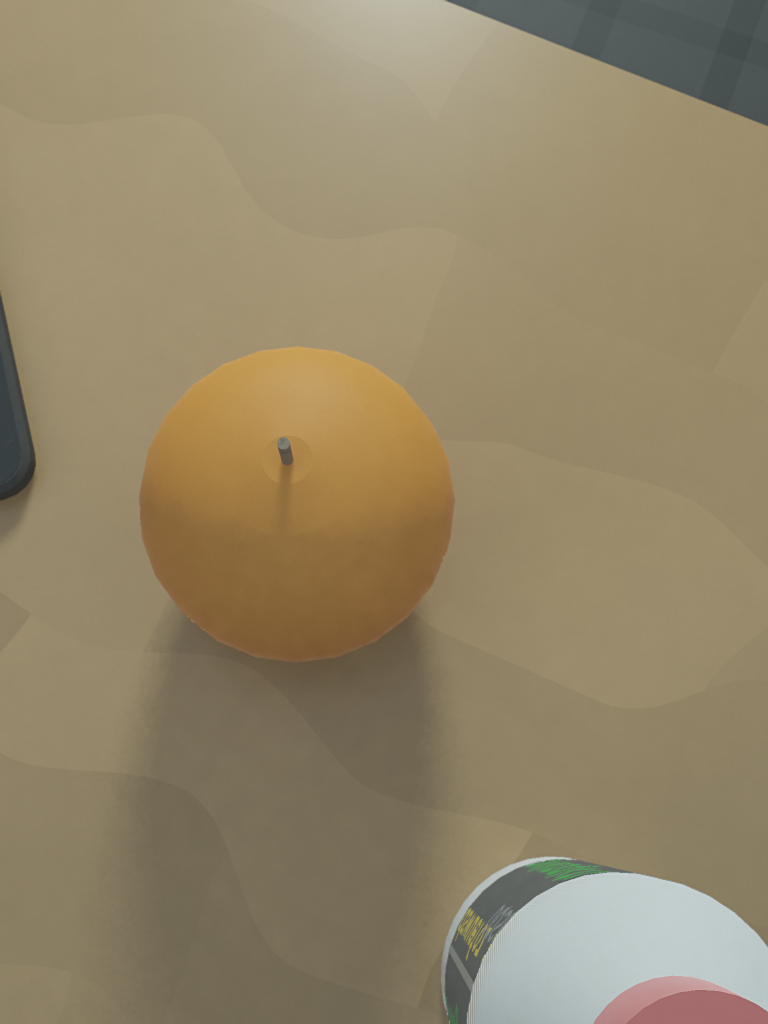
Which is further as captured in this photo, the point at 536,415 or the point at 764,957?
the point at 536,415

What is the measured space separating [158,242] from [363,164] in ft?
0.208

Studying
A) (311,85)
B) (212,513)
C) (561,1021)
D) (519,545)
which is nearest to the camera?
(561,1021)

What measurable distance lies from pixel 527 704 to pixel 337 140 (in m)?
0.170

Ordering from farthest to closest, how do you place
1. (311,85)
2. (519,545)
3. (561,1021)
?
1. (311,85)
2. (519,545)
3. (561,1021)

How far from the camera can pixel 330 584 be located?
224 millimetres

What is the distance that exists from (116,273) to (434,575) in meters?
0.134

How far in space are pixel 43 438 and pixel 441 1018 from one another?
0.178 metres

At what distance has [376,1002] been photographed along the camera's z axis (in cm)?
25.7

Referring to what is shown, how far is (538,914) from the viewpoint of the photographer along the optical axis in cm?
18.0

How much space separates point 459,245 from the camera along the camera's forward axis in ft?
1.016

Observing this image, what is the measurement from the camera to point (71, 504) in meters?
0.288

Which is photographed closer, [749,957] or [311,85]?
[749,957]

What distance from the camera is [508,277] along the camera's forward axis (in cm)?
30.7

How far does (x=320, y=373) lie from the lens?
0.233 meters

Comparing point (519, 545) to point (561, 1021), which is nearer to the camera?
point (561, 1021)

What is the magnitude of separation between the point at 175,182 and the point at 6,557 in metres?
0.117

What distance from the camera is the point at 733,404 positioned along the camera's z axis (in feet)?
0.976

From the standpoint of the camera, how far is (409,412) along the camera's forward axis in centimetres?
23.8

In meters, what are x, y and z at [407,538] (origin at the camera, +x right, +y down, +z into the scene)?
(0.005, 0.006, 0.229)

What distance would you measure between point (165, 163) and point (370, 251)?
0.216 ft

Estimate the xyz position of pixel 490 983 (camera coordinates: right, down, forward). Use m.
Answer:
(0.017, 0.077, 0.177)

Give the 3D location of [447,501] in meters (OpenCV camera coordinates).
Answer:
(0.014, -0.002, 0.242)
